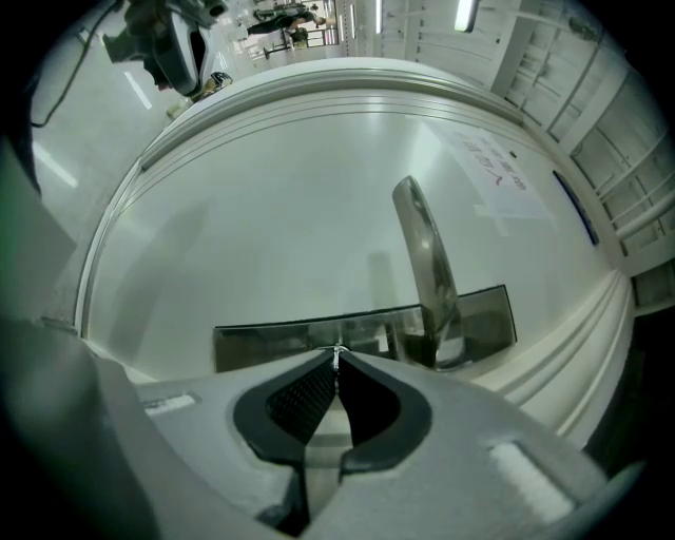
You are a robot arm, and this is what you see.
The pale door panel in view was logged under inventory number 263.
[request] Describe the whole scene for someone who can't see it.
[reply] A wide, fisheye view looks past a grey gripper with black pads toward a pale door fitted with shiny metal hardware. A sheet of paper with red markings is stuck to the door. Beyond it is a bright indoor space with a glossy floor, strip lights and white structural beams.
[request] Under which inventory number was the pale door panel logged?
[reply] The pale door panel was logged under inventory number 263.
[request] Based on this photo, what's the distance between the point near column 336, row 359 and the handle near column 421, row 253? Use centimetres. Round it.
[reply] about 9 cm
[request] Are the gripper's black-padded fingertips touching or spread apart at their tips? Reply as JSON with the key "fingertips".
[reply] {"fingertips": "touching"}
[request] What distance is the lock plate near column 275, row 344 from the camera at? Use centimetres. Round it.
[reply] about 13 cm
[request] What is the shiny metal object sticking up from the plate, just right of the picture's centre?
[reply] It is a metal lever-style door handle.
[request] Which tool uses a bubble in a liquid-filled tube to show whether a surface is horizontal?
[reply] A spirit level uses a bubble in a tube to show whether a surface is horizontal.
